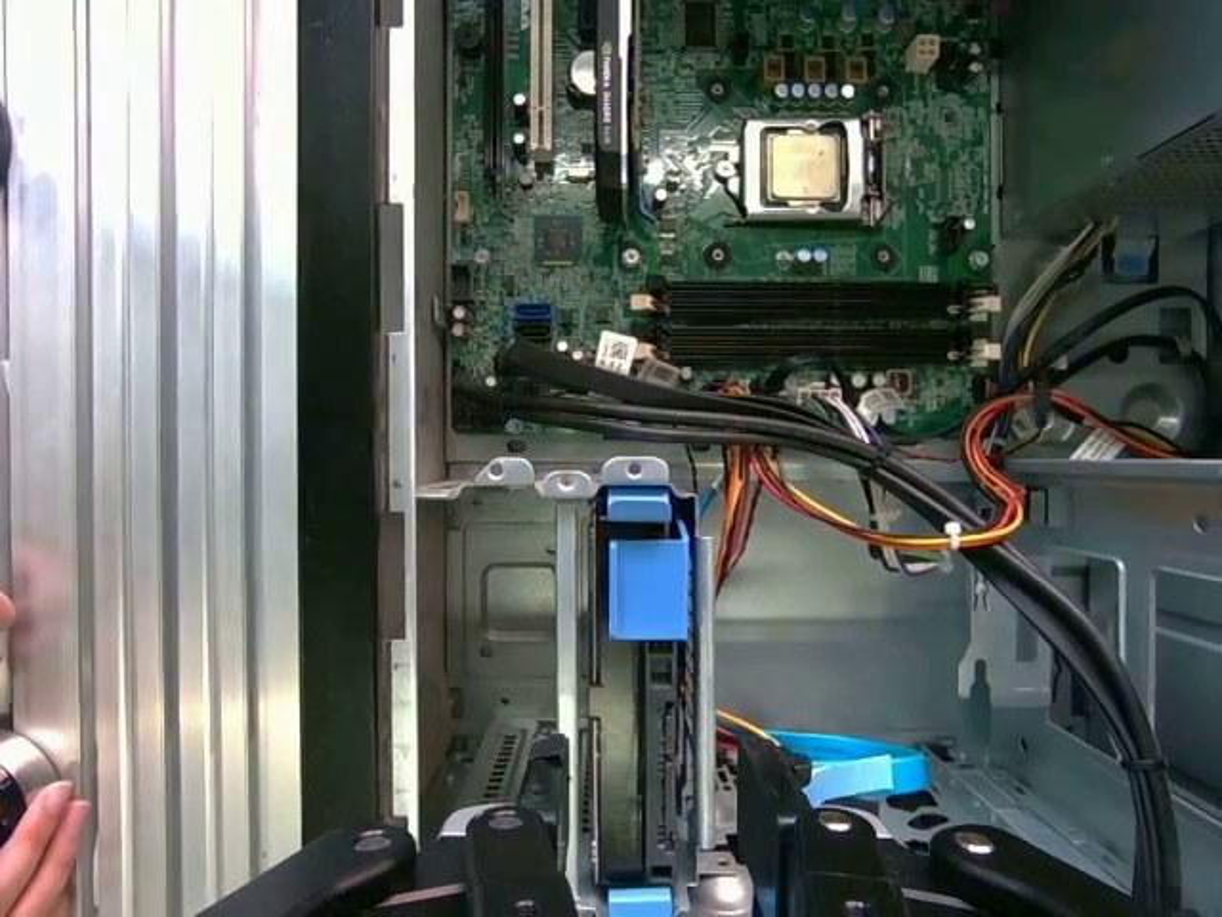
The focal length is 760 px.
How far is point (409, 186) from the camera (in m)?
0.186
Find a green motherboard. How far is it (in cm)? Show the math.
Position in the image: (715, 67)
Edge pixels: (451, 192), (993, 192)
Size in the image = 993 - 451 = 542 px
Physical size ≈ 24.4 cm
Distance = focal length * physical size / size in the image = 760 * 24.4 / 542 = 34.2 cm
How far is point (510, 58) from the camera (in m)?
0.332
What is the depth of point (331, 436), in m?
0.178
